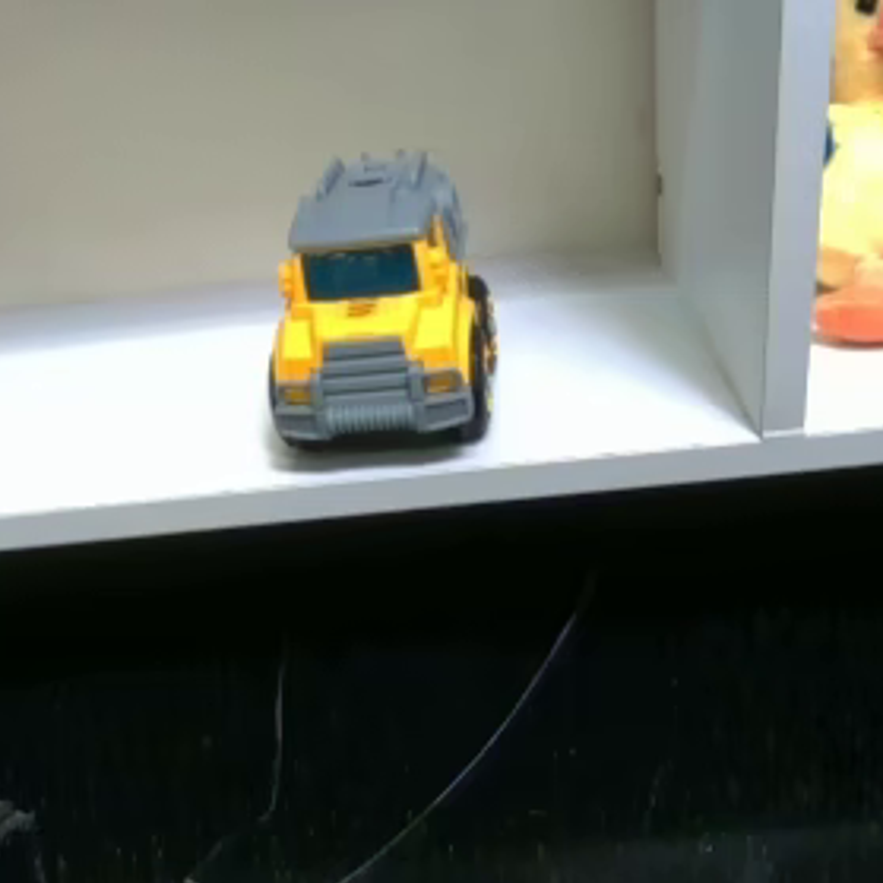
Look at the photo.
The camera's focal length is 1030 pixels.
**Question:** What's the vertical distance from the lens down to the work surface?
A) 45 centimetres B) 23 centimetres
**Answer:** B) 23 centimetres

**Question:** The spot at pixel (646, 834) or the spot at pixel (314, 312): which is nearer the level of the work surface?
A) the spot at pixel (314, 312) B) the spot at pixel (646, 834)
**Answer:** B) the spot at pixel (646, 834)

